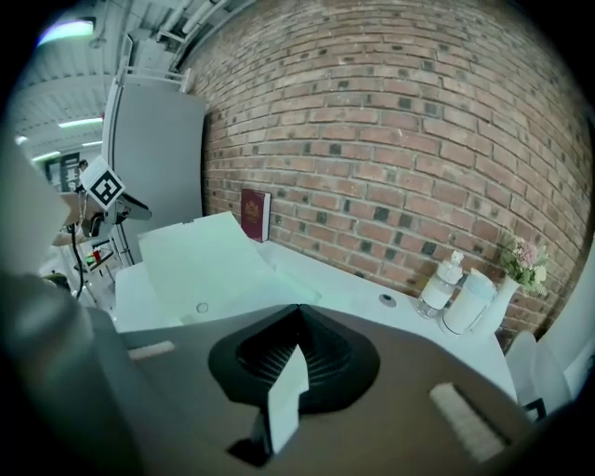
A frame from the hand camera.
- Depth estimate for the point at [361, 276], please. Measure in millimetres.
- Roughly 473 millimetres from the viewpoint.
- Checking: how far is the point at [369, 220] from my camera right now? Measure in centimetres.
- About 41.3 centimetres.
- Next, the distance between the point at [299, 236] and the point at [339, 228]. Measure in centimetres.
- Roughly 16.7 centimetres in a straight line.
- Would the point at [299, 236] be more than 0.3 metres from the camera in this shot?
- yes
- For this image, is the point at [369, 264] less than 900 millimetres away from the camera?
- yes
